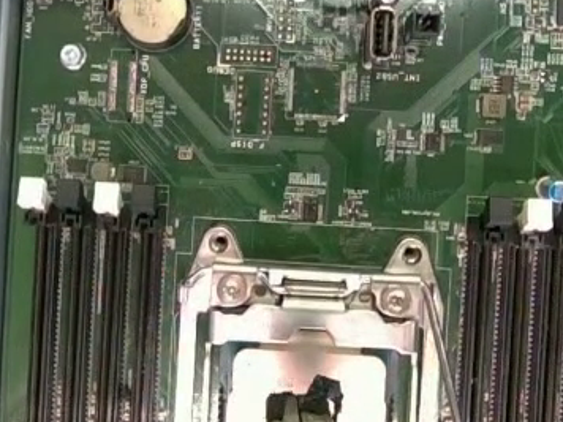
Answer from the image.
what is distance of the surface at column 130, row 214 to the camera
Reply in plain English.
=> Looks like 179mm.
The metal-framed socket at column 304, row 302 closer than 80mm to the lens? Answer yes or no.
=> no
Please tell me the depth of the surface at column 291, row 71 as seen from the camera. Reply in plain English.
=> It's 183mm away.
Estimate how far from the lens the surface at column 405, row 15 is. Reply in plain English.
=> Depth: 181mm.
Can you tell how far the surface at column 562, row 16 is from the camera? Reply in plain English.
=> 182mm.
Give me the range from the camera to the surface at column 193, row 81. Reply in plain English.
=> Around 183mm.
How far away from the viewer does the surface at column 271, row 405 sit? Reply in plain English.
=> 168mm, roughly.
